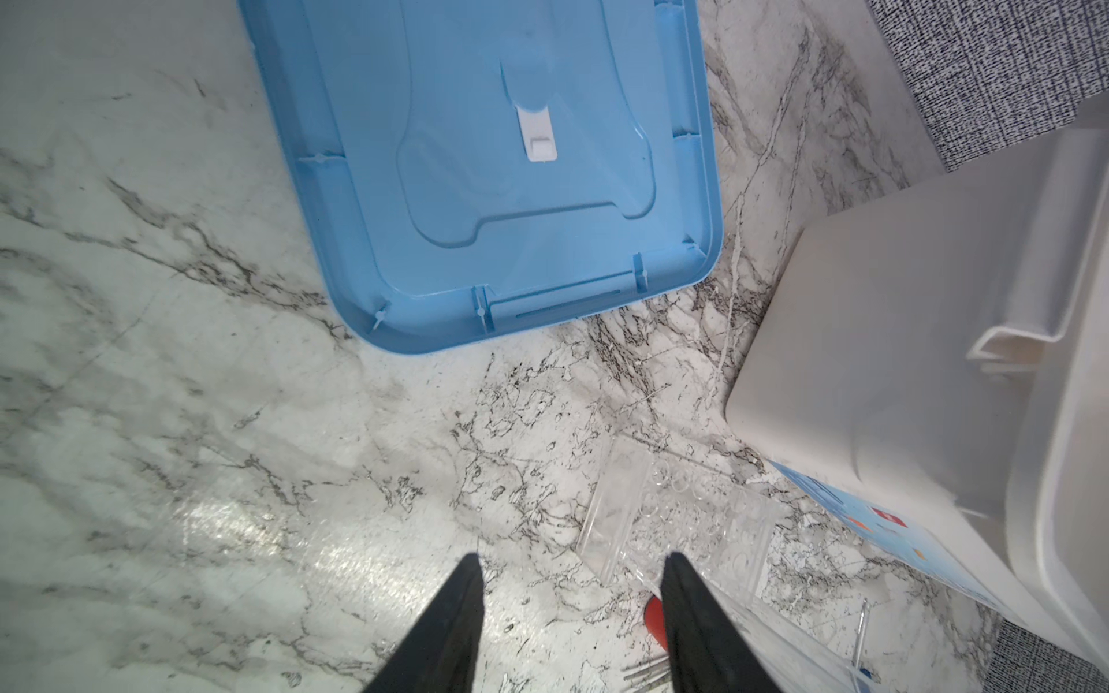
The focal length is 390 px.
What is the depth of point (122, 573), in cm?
15.9
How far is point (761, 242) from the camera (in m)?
0.311
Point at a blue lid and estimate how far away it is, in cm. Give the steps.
Location: (494, 136)
Edges: (293, 180), (711, 133)
Apparent size = √((711 - 293)² + (180 - 133)²) = 421 px
True size ≈ 24.6 cm
Distance from the camera = focal length · true size / apparent size = 390 · 24.6 / 421 = 22.8 cm
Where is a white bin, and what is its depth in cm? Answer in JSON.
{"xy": [922, 391], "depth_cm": 18.7}
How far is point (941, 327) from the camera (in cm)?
19.1
